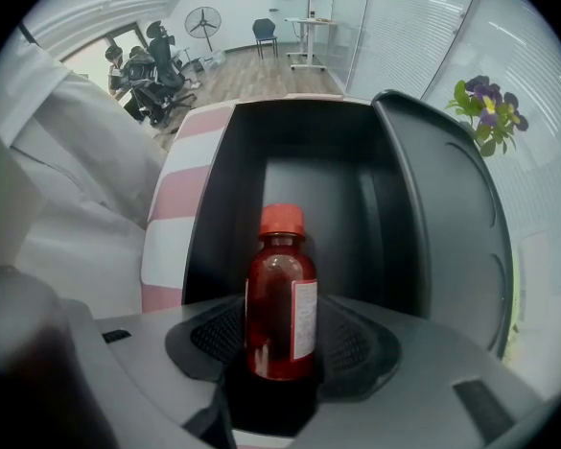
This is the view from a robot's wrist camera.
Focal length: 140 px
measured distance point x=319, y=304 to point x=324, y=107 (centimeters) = 15
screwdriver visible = No.
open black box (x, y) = x=296, y=184
